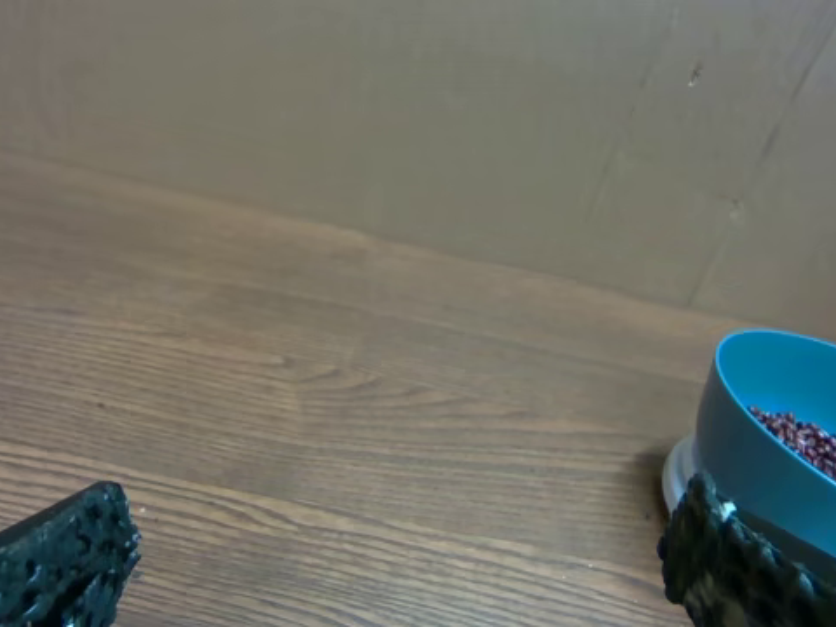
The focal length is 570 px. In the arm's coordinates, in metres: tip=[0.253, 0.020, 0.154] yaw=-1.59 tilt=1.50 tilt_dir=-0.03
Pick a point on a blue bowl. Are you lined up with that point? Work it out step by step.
Blue bowl: pixel (779, 371)
Where the gripper would land, going straight down: below the picture
Offset right in the picture ≈ 0.267 m
Offset up in the picture ≈ 0.237 m
Picture right, in the arm's axes = (cos(yaw), sin(yaw)) = (cos(-1.59), sin(-1.59)) = (-0.019, -1.000)
Picture up, in the arm's axes = (-sin(yaw), cos(yaw)) = (1.000, -0.019)
Move = offset right · picture right + offset up · picture up = 0.267 · (-0.019, -1.000) + 0.237 · (1.000, -0.019) = (0.232, -0.272) m
New position = tip + move = (0.253, 0.020) + (0.232, -0.272) = (0.485, -0.252) m
Distance to move = √(0.232² + (-0.272)²) = 0.358 m
Lined up (within 0.02 m)? 0.358 ≥ 0.02, so no
